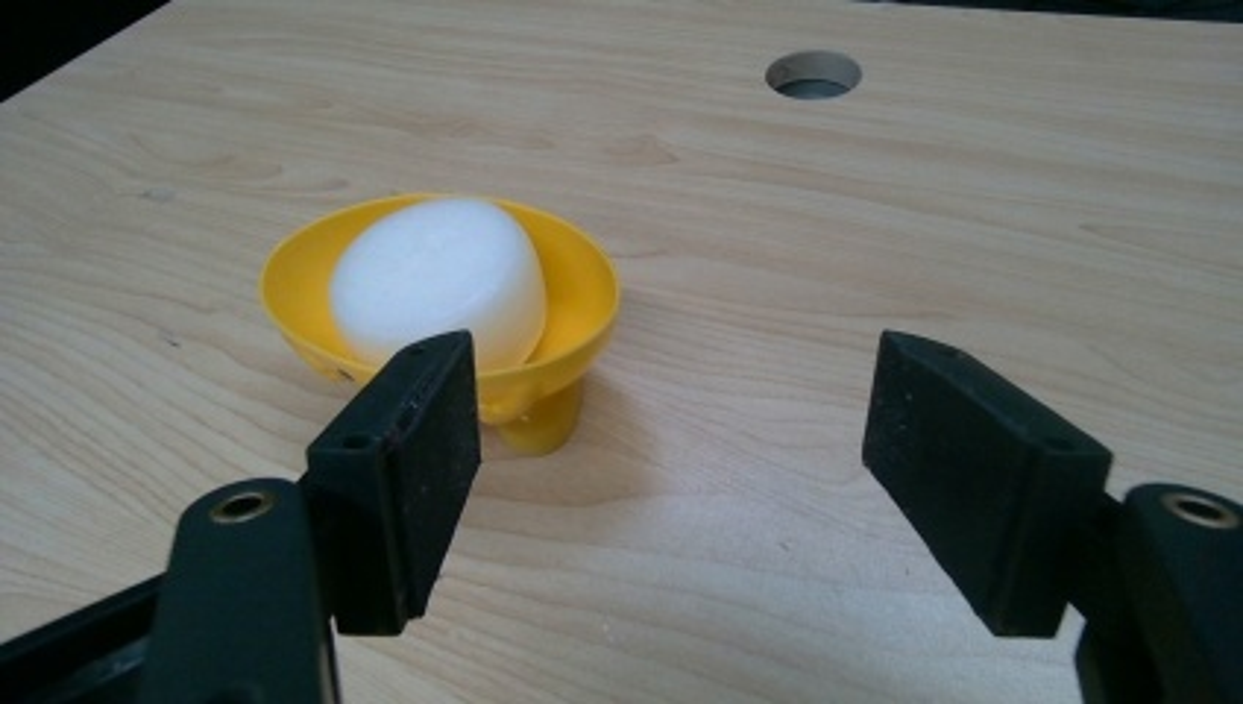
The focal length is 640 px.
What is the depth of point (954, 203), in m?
0.269
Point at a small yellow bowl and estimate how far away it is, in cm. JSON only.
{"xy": [532, 391], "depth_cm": 18.4}
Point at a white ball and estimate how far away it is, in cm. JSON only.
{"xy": [438, 271], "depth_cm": 18.7}
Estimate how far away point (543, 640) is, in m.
0.183
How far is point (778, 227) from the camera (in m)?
0.274
